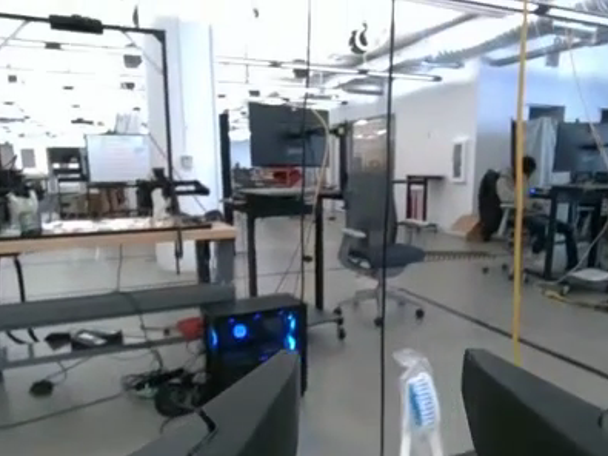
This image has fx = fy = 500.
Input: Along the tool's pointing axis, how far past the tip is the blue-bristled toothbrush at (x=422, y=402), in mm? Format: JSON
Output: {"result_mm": 144}
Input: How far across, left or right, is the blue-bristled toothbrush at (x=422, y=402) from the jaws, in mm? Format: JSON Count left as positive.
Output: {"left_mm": -39}
